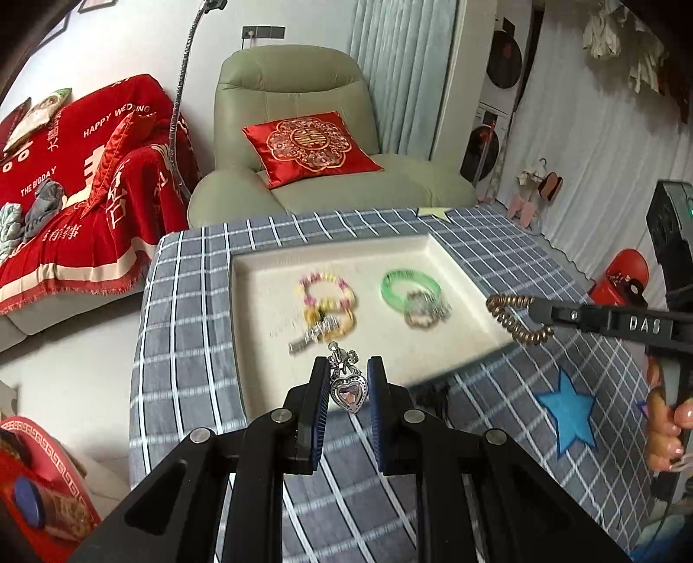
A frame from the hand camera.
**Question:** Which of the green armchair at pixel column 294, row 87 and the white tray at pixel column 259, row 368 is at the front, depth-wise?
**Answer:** The white tray.

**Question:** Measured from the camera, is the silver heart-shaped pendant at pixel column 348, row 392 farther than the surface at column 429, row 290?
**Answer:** No.

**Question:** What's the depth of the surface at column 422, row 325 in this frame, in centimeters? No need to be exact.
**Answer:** ~30 cm.

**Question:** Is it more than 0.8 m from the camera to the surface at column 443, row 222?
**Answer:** No.

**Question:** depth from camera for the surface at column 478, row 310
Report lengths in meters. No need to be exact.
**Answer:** ~0.32 m.

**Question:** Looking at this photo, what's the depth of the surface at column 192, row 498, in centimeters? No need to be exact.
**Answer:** ~4 cm.

